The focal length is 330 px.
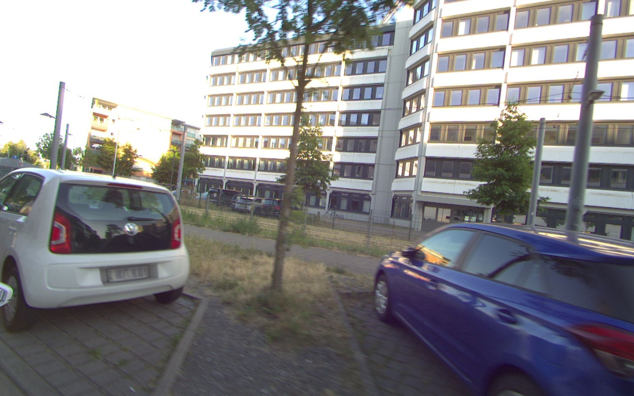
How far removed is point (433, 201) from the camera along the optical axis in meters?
28.9

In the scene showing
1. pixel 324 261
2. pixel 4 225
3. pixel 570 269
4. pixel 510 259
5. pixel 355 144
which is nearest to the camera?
pixel 570 269

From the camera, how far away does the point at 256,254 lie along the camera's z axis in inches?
296

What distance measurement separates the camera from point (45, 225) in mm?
2889

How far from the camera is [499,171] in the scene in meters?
17.8

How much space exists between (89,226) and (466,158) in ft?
100

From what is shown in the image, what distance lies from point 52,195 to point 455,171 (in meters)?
30.5

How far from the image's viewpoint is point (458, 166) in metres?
29.4

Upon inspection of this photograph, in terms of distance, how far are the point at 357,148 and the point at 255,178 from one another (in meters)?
15.8

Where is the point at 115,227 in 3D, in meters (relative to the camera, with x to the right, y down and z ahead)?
(-2.03, 0.20, 3.27)

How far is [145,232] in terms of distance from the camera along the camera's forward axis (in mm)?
3433

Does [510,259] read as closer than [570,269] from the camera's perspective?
No

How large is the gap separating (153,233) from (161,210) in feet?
1.26

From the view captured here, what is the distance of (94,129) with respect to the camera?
6943 cm

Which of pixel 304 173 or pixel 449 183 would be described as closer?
pixel 304 173

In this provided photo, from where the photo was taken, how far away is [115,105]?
70.7 meters

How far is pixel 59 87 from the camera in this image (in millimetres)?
19269

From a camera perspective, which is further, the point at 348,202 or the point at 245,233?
the point at 348,202

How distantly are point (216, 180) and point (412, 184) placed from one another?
110ft

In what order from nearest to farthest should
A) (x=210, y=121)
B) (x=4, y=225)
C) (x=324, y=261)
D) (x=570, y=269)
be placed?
(x=570, y=269) < (x=4, y=225) < (x=324, y=261) < (x=210, y=121)

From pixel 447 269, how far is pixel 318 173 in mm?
21899

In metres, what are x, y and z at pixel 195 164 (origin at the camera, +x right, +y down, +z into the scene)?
(-11.68, -3.91, 30.86)

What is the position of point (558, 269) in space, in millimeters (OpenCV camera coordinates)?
(1448, 365, 1968)
